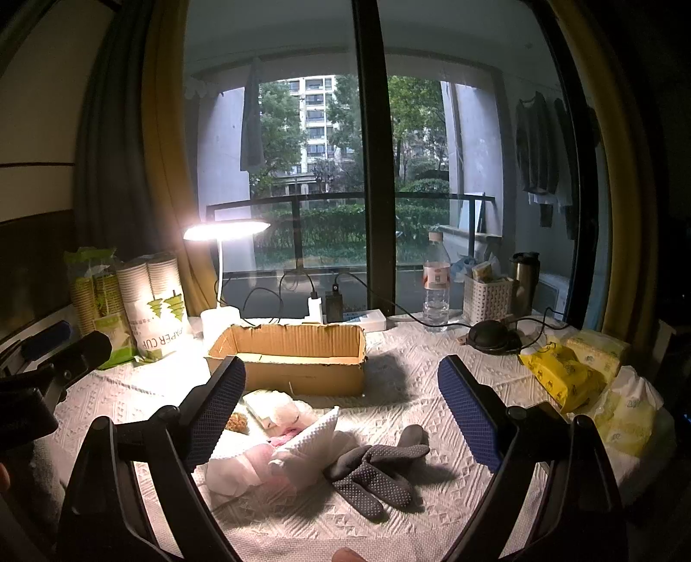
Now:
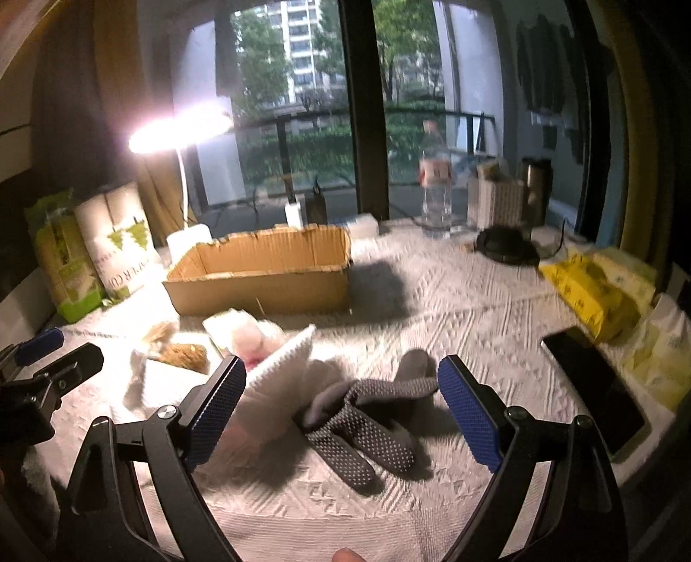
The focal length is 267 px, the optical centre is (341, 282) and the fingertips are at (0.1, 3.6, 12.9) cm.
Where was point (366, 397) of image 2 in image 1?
[378, 457]
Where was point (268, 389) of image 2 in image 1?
[306, 450]
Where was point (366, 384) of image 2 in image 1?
[377, 448]
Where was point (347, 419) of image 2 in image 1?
[363, 471]
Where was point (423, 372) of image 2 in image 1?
[418, 441]
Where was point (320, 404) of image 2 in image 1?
[343, 462]
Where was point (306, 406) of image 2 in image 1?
[333, 463]
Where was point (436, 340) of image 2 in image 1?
[429, 418]
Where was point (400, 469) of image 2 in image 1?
[401, 504]
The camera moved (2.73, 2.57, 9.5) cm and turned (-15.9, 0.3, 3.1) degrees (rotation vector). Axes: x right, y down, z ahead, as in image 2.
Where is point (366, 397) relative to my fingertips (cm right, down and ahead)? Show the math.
Match in image 1: (378, 457)
Lens distortion: too large to triangulate
Estimated depth ≈ 19.1 cm
Right of the camera ≈ 1.9 cm
Down from the camera ≈ 8.8 cm
Offset = (right, down, depth) − fingertips = (1.9, 8.8, 19.1) − (0.1, 3.6, 12.9) = (1.8, 5.2, 6.2) cm
Would the fingertips close on that exact spot? no
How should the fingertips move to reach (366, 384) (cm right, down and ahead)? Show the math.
Match in image 1: (377, 448)
Lens distortion: too large to triangulate
Estimated depth ≈ 20.0 cm
Right of the camera ≈ 2.0 cm
Down from the camera ≈ 8.1 cm
Offset = (right, down, depth) − fingertips = (2.0, 8.1, 20.0) − (0.1, 3.6, 12.9) = (1.9, 4.5, 7.1) cm
Would the fingertips close on that exact spot? no
